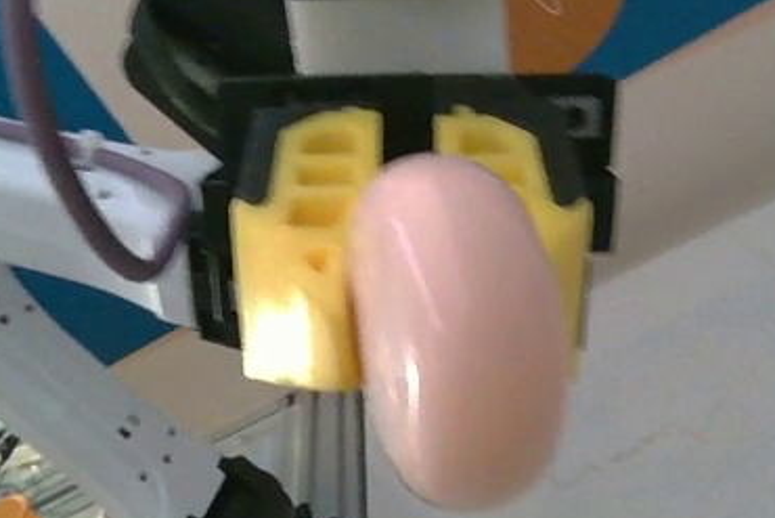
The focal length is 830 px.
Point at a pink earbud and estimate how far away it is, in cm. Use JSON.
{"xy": [457, 296], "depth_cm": 10.0}
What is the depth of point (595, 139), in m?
0.196
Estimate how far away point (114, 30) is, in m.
0.653
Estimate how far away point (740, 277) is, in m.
0.621
